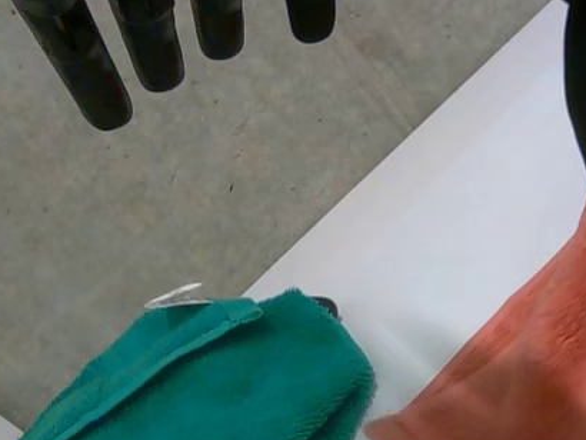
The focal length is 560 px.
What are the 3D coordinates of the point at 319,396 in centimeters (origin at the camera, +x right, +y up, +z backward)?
(1.4, -9.6, -29.8)

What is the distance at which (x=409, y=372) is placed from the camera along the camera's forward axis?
0.307 metres

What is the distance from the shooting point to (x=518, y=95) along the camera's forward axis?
0.521m

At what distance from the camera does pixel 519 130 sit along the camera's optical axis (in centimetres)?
45.5

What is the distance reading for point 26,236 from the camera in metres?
0.617

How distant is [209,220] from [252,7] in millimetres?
241

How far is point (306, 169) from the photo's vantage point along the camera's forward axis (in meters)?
0.672

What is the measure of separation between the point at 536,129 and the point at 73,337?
52.8 centimetres

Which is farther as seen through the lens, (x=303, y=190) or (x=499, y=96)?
(x=303, y=190)

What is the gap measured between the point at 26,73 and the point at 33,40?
0.110ft

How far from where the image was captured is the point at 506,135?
1.530 ft

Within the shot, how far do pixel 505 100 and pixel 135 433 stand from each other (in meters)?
0.437

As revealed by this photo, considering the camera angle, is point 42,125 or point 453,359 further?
point 42,125

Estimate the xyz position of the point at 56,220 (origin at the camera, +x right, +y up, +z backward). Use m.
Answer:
(-0.254, -0.002, -0.622)

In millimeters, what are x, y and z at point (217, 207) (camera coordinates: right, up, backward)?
(-85, 13, -656)

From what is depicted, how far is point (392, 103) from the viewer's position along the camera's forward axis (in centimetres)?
68.4

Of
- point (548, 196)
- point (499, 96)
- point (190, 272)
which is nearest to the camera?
point (548, 196)

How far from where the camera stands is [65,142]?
613mm

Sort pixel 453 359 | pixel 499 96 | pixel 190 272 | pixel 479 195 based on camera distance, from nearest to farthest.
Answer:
pixel 453 359 → pixel 479 195 → pixel 499 96 → pixel 190 272

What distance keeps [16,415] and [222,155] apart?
376 millimetres

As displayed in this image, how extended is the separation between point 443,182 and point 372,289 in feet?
0.425

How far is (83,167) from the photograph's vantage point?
62.0 centimetres

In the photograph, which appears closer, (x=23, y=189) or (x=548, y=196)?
(x=548, y=196)
